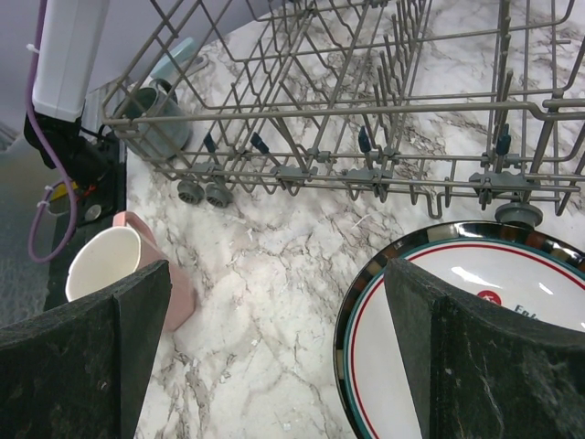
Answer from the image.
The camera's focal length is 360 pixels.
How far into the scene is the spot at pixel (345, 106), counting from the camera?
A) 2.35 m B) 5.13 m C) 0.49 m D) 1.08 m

C

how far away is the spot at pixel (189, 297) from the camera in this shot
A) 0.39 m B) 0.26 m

A

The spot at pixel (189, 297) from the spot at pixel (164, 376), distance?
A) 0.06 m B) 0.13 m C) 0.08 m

C

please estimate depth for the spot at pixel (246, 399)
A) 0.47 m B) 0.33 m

B

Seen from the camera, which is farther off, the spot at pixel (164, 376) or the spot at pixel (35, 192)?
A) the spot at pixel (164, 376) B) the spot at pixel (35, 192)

B

